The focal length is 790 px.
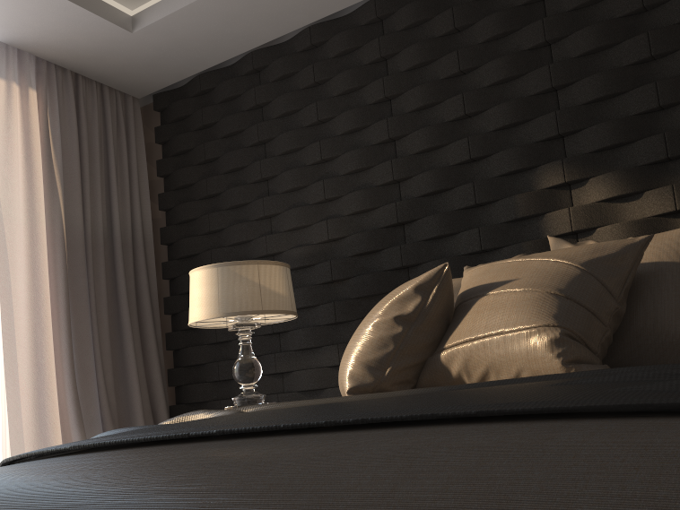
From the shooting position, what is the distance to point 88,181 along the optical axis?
425 cm

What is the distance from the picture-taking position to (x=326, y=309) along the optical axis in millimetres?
3758

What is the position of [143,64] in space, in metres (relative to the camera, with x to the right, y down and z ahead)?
(-1.04, -1.02, 4.29)

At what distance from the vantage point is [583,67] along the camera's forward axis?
3.09 m

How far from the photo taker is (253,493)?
1102 mm

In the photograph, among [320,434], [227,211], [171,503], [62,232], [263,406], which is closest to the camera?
[171,503]

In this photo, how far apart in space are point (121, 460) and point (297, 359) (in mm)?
2444

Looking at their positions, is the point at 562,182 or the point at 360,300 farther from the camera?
the point at 360,300

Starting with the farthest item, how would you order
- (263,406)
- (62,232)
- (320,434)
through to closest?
(62,232)
(263,406)
(320,434)

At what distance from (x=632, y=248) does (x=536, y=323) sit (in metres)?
0.39

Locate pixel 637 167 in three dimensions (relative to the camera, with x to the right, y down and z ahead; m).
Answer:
(1.12, -0.33, 2.91)

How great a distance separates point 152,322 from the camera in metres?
4.40

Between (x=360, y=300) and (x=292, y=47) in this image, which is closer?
(x=360, y=300)

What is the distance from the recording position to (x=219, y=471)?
120 centimetres

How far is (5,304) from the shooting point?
372 cm

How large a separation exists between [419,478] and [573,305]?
1.17 metres

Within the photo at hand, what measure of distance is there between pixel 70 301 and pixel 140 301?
0.48 meters

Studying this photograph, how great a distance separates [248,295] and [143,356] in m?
1.42

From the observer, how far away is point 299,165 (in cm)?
399

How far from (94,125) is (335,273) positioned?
167 cm

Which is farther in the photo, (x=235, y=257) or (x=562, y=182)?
(x=235, y=257)

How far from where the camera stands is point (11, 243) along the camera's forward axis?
3.78m

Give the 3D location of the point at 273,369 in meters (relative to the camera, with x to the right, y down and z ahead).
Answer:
(-0.33, 0.57, 3.93)
